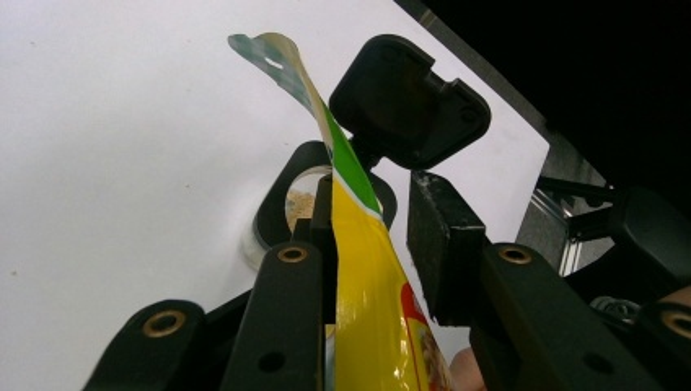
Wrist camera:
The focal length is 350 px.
[INFO] further back: the point at x=372, y=142 or the point at x=610, y=261: The point at x=610, y=261.
[INFO] the point at x=56, y=245 camera depth: 0.217 m.
[INFO] lens-to-point at x=87, y=31 distance: 0.262 m.
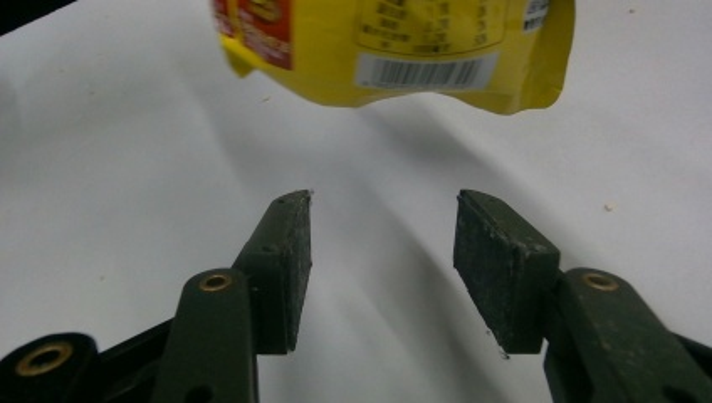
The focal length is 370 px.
[INFO] further back: the point at x=585, y=19 or the point at x=608, y=190: The point at x=585, y=19.
[INFO] the point at x=548, y=198 camera depth: 0.134 m.
[INFO] lens-to-point at x=667, y=245 distance: 0.117 m.
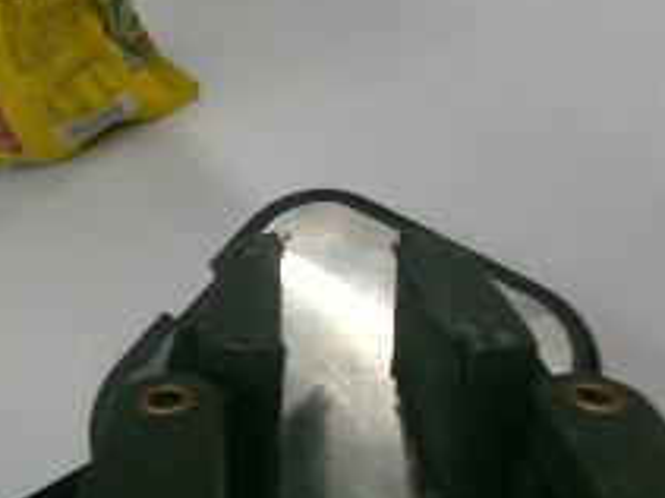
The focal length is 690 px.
[INFO] further back: the point at x=115, y=61 or the point at x=622, y=370: The point at x=115, y=61.
[INFO] the point at x=196, y=408 camera depth: 0.070 m.
[INFO] lens-to-point at x=408, y=171 distance: 0.256 m.
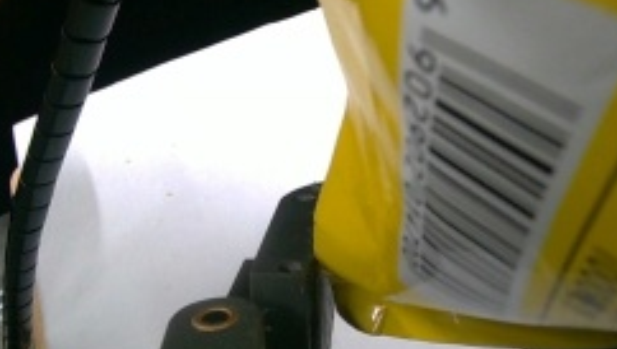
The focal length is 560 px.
[INFO] further back: the point at x=597, y=309 or the point at x=108, y=222: The point at x=108, y=222.
[INFO] the point at x=493, y=57 camera depth: 0.045 m.
[INFO] lens-to-point at x=14, y=337 distance: 0.252 m.
